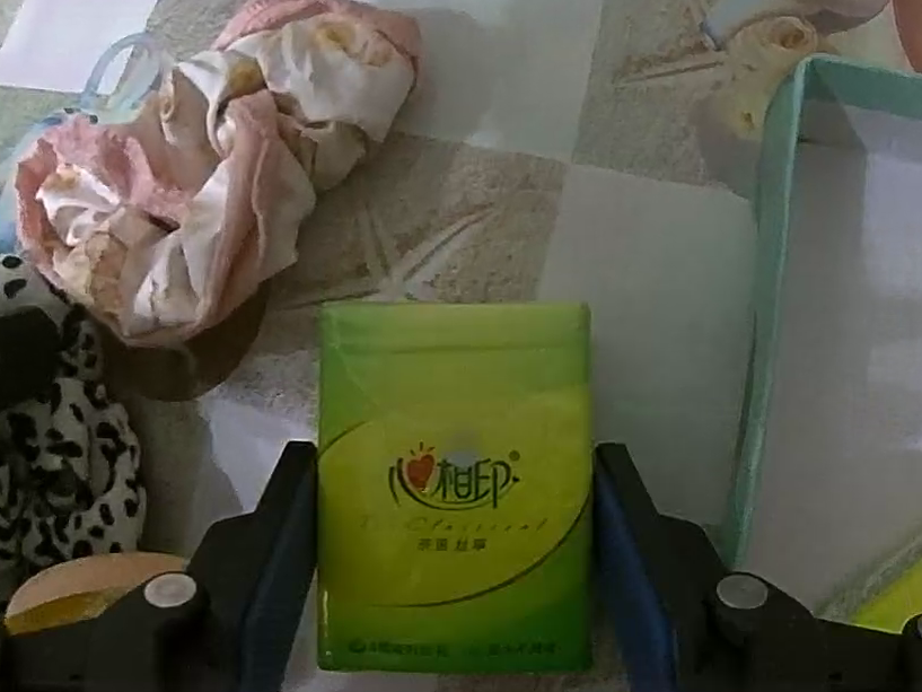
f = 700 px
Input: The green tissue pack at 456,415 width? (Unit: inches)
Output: Best guess: 1.7 inches.
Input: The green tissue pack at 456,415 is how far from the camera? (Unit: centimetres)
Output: The camera is 10.8 centimetres from the green tissue pack at 456,415.
